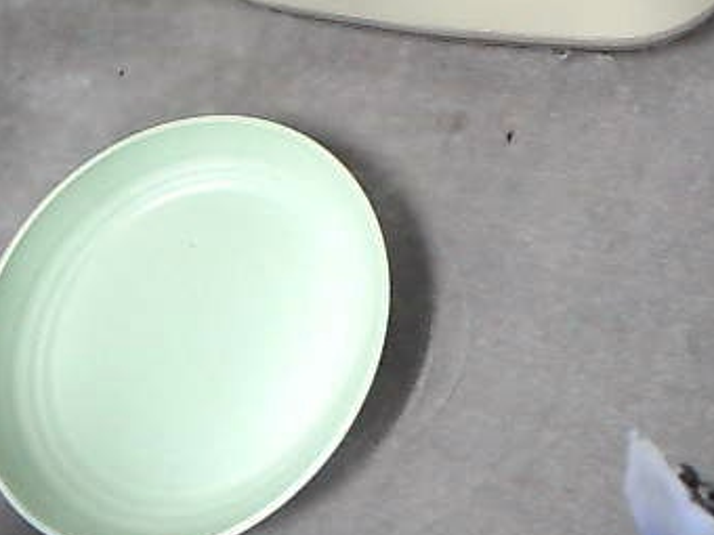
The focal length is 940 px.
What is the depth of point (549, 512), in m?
0.340
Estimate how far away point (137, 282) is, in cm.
43.8
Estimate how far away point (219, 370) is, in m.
0.404
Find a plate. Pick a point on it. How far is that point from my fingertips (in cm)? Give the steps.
Where the fingertips would meet: at (314, 477), depth: about 13.4 cm
Plate: at (179, 334), depth: about 41.8 cm
Forward = object depth - fingertip depth = 41.8 - 13.4 = 28.4 cm
Right of the fingertips: about -6.0 cm
Down from the fingertips: about -0.8 cm
Total distance = sqrt(forward^2 + right^2 + down^2) = sqrt(28.4^2 + (-6.0)^2 + (-0.8)^2) = 29.0 cm
